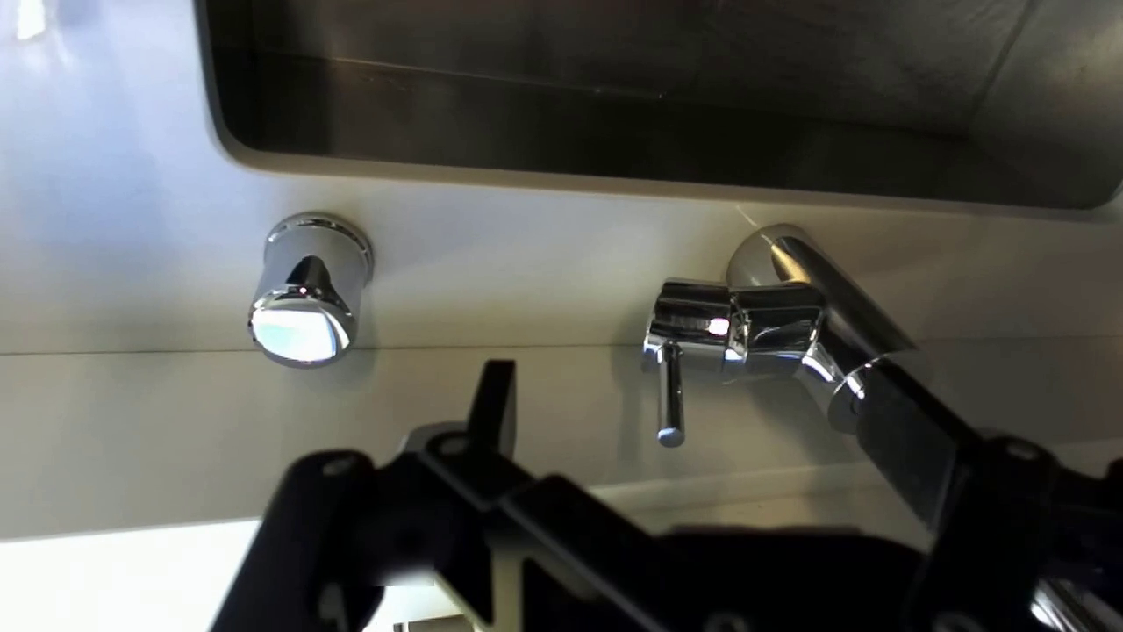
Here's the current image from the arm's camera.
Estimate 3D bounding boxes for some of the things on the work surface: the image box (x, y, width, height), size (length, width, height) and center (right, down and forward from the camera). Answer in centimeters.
1. chrome cylindrical knob: [248, 212, 126, 156], [4.5, 3.8, 5.8], [-10.5, -1.6, 27.4] cm
2. chrome cylindrical knob: [644, 279, 89, 169], [5.6, 2.9, 12.1], [5.0, 0.4, 29.8] cm

